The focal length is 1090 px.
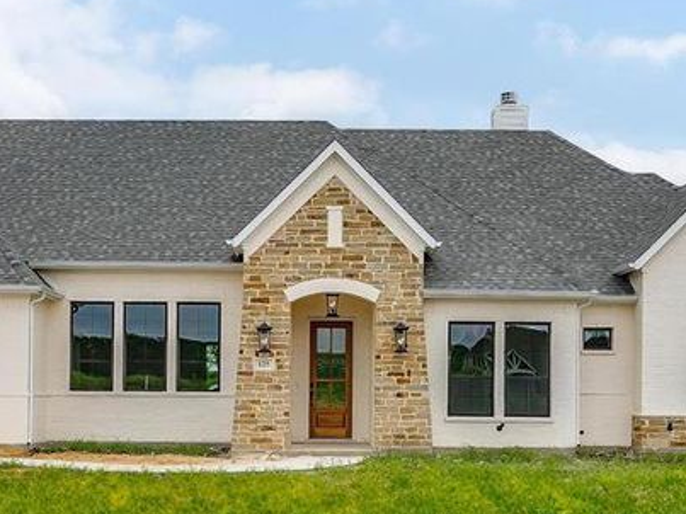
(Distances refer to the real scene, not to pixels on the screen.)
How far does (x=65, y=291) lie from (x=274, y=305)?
4.21 meters

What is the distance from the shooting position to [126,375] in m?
20.8

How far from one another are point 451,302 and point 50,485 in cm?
981

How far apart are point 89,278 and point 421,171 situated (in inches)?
342

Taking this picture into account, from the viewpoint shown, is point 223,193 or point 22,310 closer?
point 22,310

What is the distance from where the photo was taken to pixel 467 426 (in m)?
20.8

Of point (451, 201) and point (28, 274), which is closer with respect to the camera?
point (28, 274)

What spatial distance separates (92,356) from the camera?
20727 millimetres

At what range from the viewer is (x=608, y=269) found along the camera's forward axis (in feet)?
73.5

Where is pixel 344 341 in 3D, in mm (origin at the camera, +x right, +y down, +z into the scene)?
(23, 1680, 21661)

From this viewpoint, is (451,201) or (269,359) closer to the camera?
(269,359)

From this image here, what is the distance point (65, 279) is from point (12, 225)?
196 centimetres

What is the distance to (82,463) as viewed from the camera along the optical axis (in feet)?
56.1

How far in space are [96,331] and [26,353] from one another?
1.62 metres

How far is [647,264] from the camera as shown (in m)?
21.5

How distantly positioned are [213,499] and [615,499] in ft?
15.6

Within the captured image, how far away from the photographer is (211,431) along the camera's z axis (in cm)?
2077

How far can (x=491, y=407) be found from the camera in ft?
68.5

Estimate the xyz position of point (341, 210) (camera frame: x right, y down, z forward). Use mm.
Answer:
(-52, -847, 20229)

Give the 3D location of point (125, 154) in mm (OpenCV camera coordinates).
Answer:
(-5034, -2378, 24998)

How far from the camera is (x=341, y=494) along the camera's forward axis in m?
13.0
